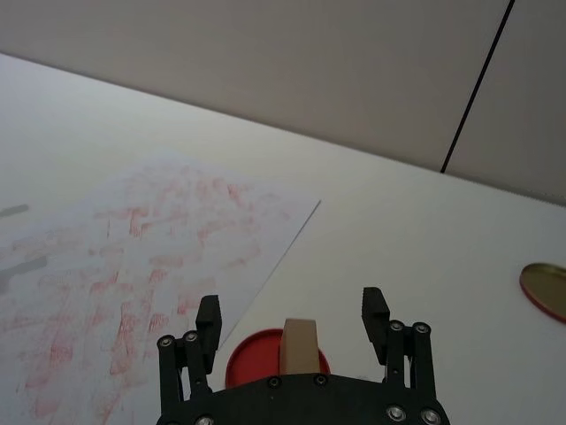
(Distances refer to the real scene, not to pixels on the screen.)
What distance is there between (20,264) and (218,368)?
180 millimetres

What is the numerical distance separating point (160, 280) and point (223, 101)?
326 millimetres

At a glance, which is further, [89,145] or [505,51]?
[89,145]

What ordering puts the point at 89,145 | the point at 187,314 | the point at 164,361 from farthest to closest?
the point at 89,145
the point at 187,314
the point at 164,361

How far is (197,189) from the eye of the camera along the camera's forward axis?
371 millimetres

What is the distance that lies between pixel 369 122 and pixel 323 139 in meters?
0.068

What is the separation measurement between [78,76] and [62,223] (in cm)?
41.0

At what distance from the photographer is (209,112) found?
521mm

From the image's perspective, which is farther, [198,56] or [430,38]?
[198,56]

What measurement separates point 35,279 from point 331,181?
0.964 ft

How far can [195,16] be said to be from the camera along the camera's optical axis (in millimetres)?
459

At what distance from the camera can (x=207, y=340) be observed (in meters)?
0.150

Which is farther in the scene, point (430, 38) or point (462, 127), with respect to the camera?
point (462, 127)

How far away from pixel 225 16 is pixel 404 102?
0.250m

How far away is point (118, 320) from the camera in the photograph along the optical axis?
24.1cm

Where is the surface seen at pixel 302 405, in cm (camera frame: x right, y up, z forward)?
(0.7, -5.7, 10.2)

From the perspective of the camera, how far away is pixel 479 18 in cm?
33.7

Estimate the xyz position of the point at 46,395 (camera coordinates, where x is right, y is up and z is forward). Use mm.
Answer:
(-135, -105, 199)

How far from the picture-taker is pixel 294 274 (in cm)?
29.1

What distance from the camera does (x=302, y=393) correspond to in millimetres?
106

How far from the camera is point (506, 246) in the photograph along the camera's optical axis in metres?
0.337

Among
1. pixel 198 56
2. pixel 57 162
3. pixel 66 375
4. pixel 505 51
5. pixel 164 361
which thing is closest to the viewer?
pixel 164 361

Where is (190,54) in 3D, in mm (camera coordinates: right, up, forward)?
(-128, 226, 494)
